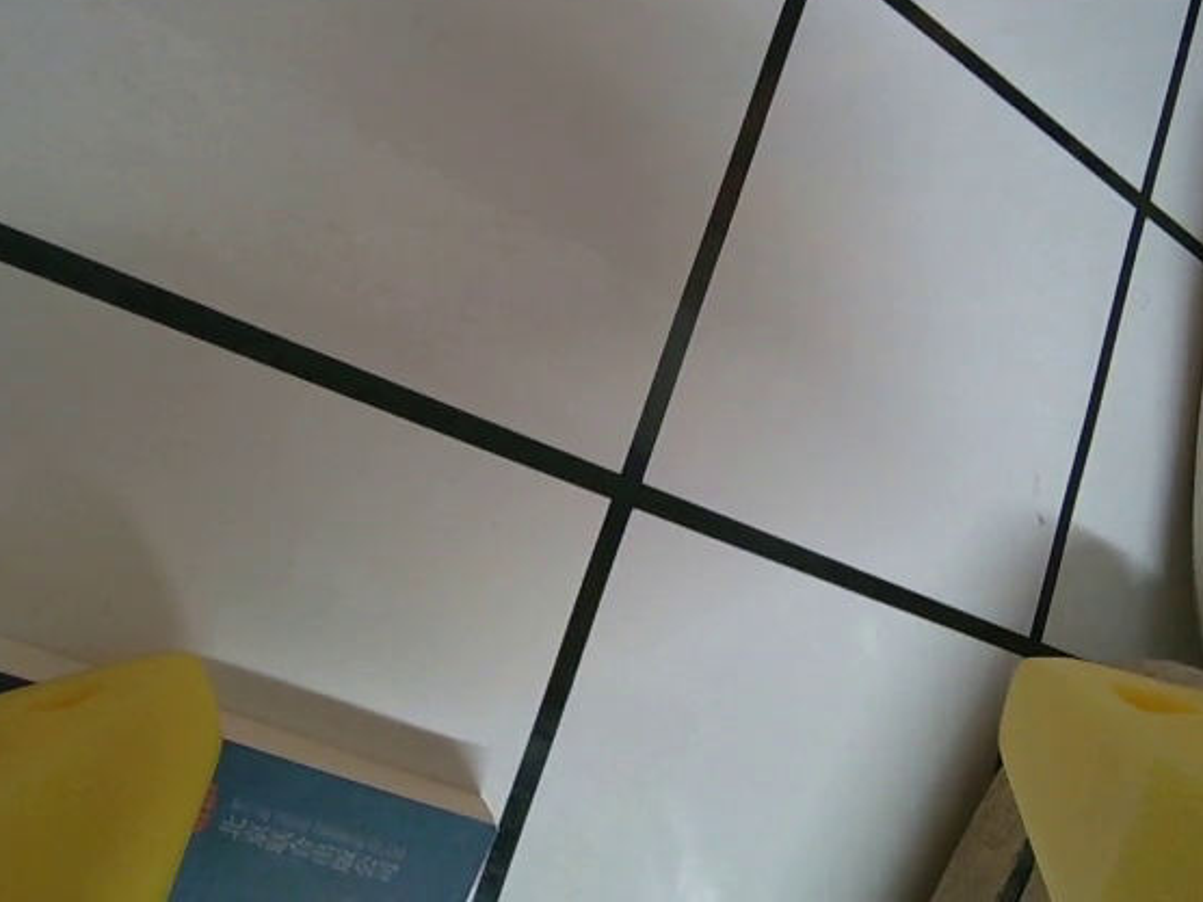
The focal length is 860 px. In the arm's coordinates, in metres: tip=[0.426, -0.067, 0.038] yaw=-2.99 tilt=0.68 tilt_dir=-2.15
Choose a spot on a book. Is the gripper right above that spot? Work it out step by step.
Book: pixel (340, 838)
Where the gripper would land: (505, 635)
Offset right in the image ≈ -0.024 m
Offset up in the image ≈ -0.021 m
Image right, in the arm's axes = (cos(yaw), sin(yaw)) = (cos(-2.99), sin(-2.99)) = (-0.989, -0.151)
Image up, in the arm's axes = (-sin(yaw), cos(yaw)) = (0.151, -0.989)
Move = offset right × image right + offset up × image up = -0.024 × (-0.989, -0.151) + (-0.021) × (0.151, -0.989) = (0.021, 0.024) m
Target = tip + move = (0.426, -0.067) + (0.021, 0.024) = (0.447, -0.043) m
Distance to move = √(0.021² + 0.024²) = 0.032 m
Lined up (within 0.02 m)? 0.032 ≥ 0.02, so no
